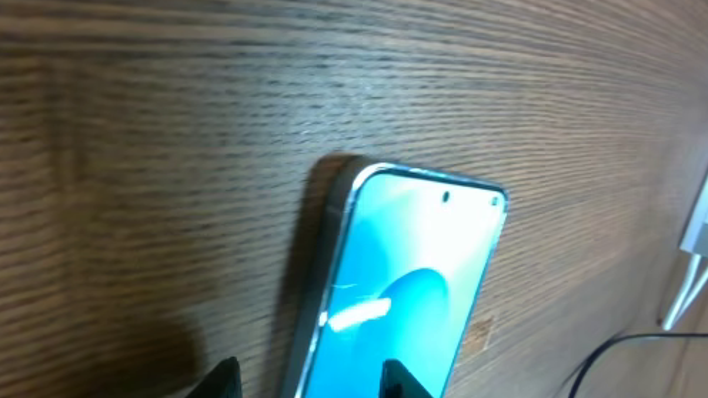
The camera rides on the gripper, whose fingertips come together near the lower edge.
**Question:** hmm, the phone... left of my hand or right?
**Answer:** right

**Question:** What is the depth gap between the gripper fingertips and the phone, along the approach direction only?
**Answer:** 3 centimetres

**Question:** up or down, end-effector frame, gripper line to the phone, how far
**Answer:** up: 2 centimetres

